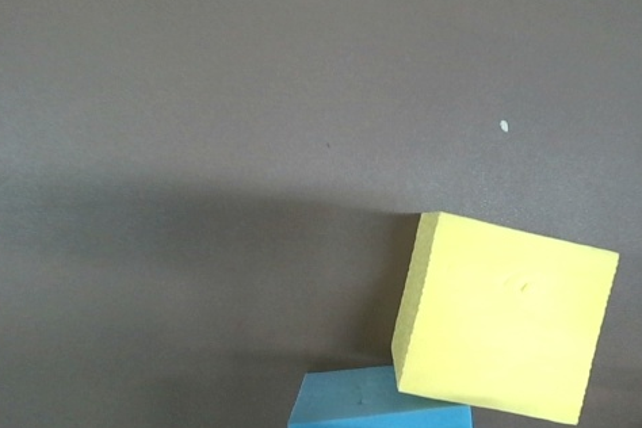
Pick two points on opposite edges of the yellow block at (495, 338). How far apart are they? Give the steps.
True size ≈ 5.8 cm
Opposite edges: (480, 405), (521, 231)
Size in the image = √((521 - 480)² + (405 - 231)²) = 179 px
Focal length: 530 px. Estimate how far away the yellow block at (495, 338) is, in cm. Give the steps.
Depth = focal length × true size / size in the image = 530 × 5.8 / 179 = 17.2 cm
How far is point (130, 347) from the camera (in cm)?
22.0
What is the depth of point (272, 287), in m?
0.22
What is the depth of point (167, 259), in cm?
21.9
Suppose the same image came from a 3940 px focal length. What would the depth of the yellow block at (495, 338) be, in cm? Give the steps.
Depth = focal length × true size / size in the image = 3940 × 5.8 / 179 = 127.7 cm
